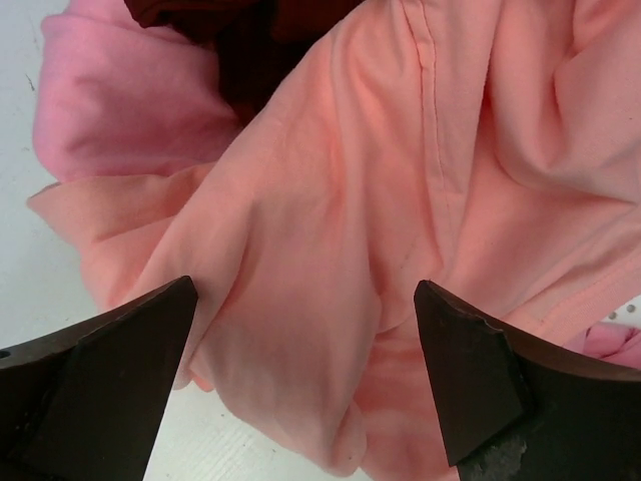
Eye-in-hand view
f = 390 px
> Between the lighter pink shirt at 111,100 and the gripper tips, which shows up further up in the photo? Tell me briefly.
The lighter pink shirt at 111,100 is further up in the photo.
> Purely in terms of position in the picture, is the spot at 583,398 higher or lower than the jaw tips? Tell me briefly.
The spot at 583,398 is lower in the picture.
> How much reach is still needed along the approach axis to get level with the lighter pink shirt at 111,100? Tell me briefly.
5.8 cm more.
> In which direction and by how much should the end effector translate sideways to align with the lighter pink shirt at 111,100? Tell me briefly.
Approximately 7.6 cm left.
